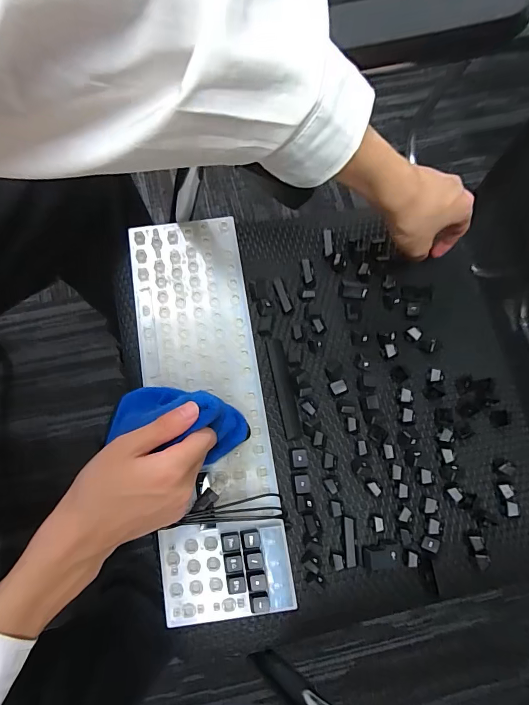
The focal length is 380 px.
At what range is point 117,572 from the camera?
0.654 meters

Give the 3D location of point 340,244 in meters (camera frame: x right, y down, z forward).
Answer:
(0.085, -0.120, 0.503)

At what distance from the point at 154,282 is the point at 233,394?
158 millimetres

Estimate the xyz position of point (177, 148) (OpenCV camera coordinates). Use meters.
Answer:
(-0.056, -0.117, 0.245)

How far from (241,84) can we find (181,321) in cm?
23.1

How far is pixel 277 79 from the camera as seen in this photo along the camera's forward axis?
0.243 m

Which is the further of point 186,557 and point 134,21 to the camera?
point 186,557

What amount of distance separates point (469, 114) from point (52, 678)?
5.423 feet

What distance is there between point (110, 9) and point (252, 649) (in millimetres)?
461

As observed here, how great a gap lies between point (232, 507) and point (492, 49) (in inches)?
17.76

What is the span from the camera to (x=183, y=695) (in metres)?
0.634

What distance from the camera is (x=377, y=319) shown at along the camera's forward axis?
1.606 ft

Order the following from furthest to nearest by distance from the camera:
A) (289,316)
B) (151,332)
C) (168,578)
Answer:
1. (289,316)
2. (151,332)
3. (168,578)

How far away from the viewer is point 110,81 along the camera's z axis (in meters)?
0.211

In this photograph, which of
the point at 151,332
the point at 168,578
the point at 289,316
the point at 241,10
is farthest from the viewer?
the point at 289,316

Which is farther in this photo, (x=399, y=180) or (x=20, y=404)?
(x=20, y=404)

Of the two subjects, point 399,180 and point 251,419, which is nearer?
point 399,180

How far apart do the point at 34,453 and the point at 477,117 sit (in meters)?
1.571

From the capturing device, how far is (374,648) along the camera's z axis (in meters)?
0.720

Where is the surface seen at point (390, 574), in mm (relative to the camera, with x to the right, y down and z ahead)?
(128, 234, 373)

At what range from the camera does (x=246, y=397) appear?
1.297 feet

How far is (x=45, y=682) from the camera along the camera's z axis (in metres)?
0.275

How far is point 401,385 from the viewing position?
17.74 inches
